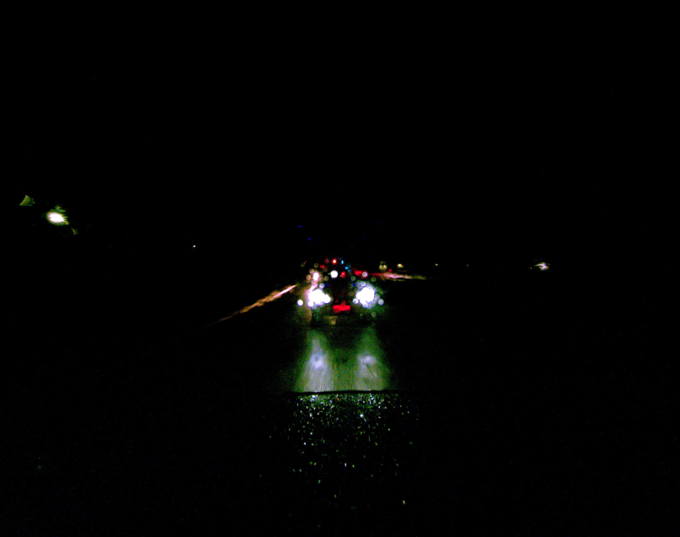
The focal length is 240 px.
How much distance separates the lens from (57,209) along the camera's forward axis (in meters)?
43.0

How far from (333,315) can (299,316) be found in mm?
2577

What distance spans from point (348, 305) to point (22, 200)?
41.1 metres

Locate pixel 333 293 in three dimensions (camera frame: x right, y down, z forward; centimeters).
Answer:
(-22, 66, 708)

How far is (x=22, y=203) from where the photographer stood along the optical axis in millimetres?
26560

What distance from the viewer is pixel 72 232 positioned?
1675 inches

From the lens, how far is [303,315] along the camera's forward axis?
9053mm

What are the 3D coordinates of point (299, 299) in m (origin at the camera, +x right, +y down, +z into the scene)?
(-2.45, 1.67, 14.11)

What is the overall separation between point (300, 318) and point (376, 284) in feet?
55.5

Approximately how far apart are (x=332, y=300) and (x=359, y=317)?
73.7 inches

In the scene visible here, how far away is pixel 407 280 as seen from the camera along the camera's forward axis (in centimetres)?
2753

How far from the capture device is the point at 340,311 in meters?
6.73

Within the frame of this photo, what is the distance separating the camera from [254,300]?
1306cm

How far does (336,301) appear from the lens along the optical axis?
22.3 ft

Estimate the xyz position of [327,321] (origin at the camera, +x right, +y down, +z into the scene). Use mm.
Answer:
(-413, 1468, 6988)

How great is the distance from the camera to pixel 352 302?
746 cm
